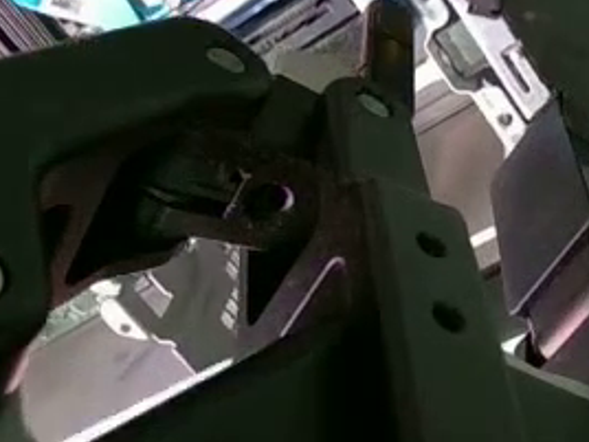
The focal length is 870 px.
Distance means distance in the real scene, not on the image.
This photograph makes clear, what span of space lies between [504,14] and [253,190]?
0.088 m

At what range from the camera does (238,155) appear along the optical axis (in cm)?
10.8

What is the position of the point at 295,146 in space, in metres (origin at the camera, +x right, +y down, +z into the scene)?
(0.000, -0.010, 0.114)

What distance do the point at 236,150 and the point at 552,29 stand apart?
0.092 metres

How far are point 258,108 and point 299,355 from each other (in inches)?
1.60

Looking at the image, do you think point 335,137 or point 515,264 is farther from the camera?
point 515,264

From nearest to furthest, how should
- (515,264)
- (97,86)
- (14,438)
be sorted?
(14,438)
(97,86)
(515,264)

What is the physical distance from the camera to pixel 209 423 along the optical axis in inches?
2.82

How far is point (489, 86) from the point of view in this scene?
19.7cm

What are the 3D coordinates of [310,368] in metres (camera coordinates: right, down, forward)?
(0.002, 0.013, 0.080)

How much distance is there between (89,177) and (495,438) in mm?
49

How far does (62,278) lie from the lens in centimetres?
9.9

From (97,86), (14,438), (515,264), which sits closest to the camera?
(14,438)

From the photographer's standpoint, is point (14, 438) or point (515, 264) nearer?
point (14, 438)

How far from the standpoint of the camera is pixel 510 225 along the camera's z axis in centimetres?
14.5

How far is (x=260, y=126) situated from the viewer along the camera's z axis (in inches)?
4.43

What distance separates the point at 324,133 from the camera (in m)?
0.113

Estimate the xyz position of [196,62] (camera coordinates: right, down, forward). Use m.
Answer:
(-0.012, -0.019, 0.107)

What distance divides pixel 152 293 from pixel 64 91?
6.98 inches

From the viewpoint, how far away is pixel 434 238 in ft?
0.303

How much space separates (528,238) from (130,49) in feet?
0.229

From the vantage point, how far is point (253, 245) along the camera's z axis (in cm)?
11.3

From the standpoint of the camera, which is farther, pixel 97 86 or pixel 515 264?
pixel 515 264
